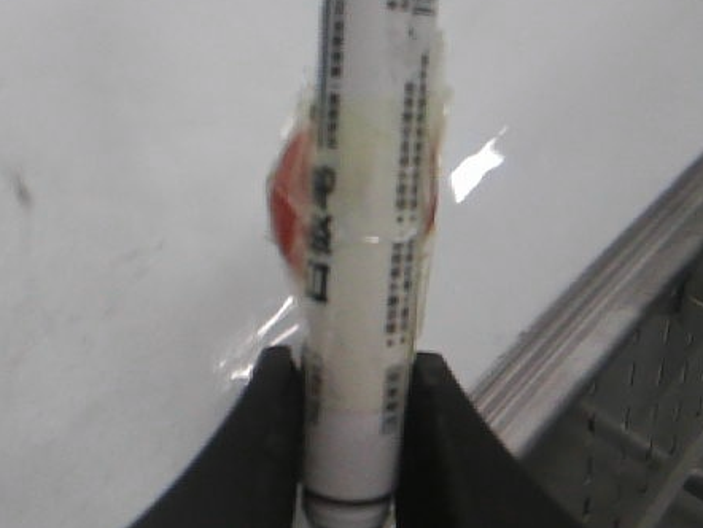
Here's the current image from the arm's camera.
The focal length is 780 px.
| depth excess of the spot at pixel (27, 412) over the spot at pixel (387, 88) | 2 inches |
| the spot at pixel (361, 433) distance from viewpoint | 4 inches |
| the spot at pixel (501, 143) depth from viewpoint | 8 inches |
